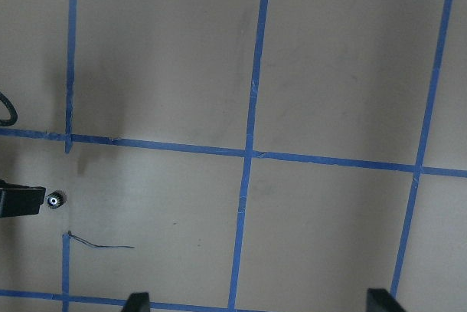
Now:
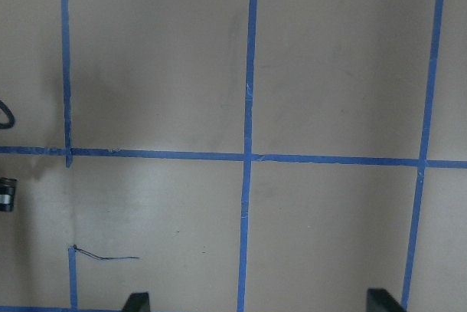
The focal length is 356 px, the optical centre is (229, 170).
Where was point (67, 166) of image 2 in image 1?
[66, 152]
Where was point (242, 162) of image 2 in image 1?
[242, 158]
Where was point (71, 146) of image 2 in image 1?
[71, 132]
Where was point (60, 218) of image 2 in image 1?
[55, 204]
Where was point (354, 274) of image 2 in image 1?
[344, 273]
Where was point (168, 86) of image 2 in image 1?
[173, 77]
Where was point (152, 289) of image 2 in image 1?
[145, 279]
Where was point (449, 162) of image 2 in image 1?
[443, 169]
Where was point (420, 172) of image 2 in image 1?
[415, 177]
